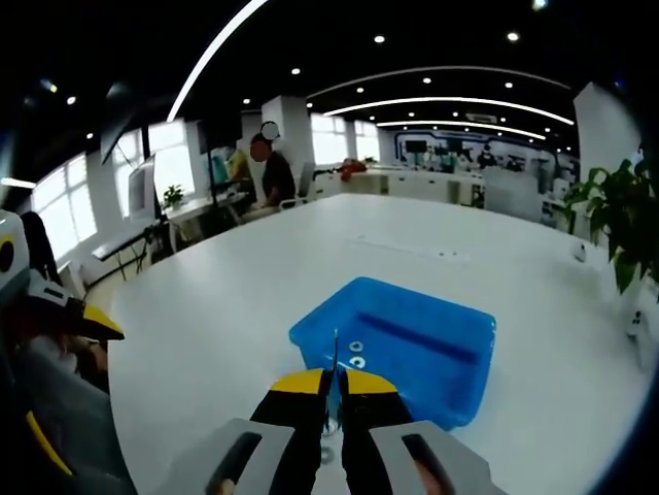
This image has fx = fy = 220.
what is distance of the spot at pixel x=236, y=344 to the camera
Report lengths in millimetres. Roughly 239 mm from the viewpoint.
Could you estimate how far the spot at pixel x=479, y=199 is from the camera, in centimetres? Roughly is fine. 376 cm from the camera.
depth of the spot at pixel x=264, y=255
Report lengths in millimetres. Looks like 486 mm.
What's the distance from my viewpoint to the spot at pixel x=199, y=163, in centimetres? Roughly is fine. I'd say 358 cm.
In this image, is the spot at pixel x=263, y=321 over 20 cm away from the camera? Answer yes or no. Yes
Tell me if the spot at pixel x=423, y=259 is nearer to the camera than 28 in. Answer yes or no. Yes
